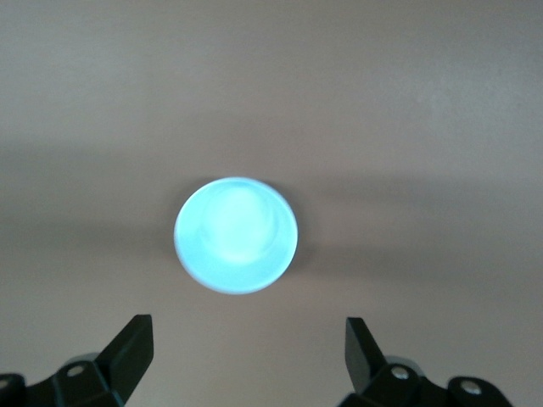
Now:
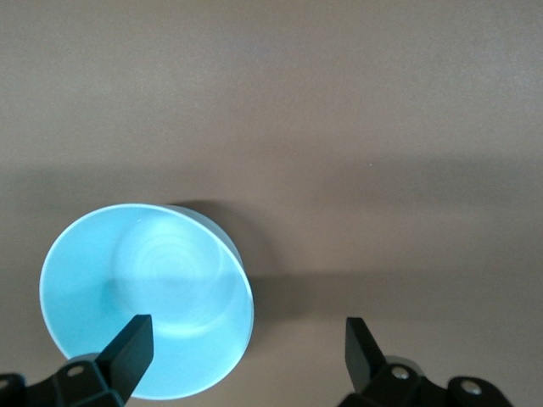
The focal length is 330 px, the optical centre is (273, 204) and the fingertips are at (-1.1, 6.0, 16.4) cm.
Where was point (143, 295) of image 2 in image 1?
[217, 234]
